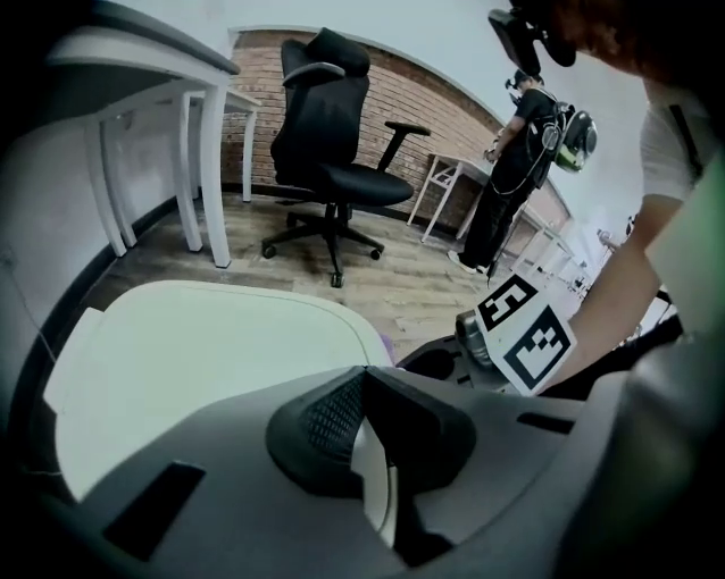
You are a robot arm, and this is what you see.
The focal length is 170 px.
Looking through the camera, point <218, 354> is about 0.088 m away.
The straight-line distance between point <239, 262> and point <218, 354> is 0.774 m.
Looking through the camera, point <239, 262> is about 0.682 m away.
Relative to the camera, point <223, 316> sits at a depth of 0.108 m.
